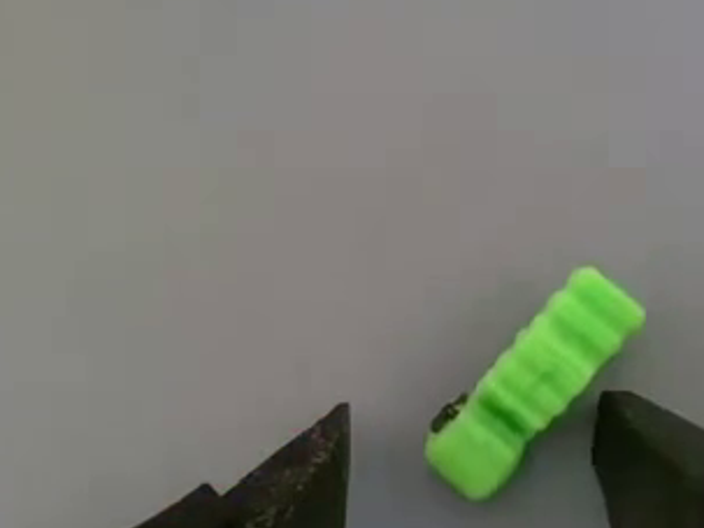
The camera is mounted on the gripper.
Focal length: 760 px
I'm about to grab the small green trinket seen at (537, 382). How wide is it?
0.5 in.
Give me the depth of the small green trinket seen at (537, 382).
A. 8.3 in B. 4.1 in C. 16.8 in
B.
